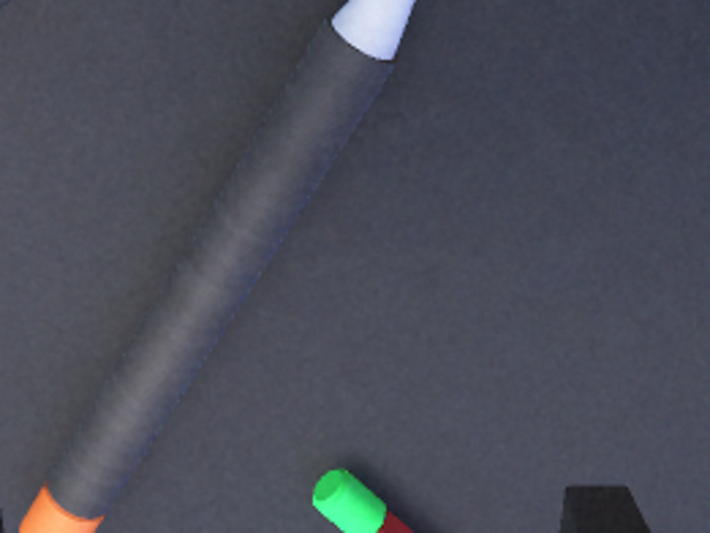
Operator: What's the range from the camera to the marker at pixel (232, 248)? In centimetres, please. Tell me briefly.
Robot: Roughly 21.5 cm.
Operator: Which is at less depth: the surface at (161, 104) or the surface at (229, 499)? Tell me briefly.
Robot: The surface at (161, 104) is nearer the lens.
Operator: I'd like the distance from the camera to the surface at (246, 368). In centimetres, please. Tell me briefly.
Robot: 24.3 cm or so.
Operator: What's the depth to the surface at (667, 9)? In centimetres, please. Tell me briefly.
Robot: Roughly 21.1 cm.
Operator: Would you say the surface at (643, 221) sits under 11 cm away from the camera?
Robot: nope
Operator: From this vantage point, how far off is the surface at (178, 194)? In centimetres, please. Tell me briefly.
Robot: It's about 22.3 cm away.
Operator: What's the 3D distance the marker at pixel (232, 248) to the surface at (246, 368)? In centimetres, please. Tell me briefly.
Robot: Just about 3.4 cm.
